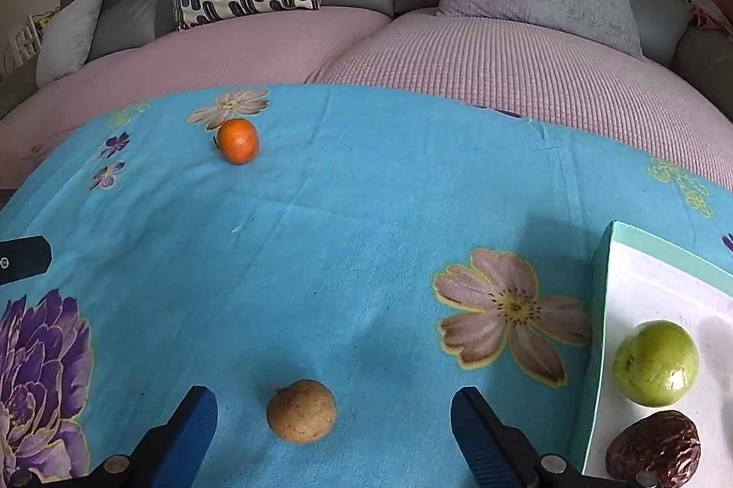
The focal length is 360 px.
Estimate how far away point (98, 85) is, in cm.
56.1
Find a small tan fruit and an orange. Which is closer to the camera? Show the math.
Small tan fruit: at (301, 412), depth ~ 12.6 cm
Orange: at (236, 137), depth ~ 24.1 cm
Comparison: 12.6 < 24.1
Closer: small tan fruit
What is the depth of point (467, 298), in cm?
16.8
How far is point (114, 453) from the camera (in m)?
0.140
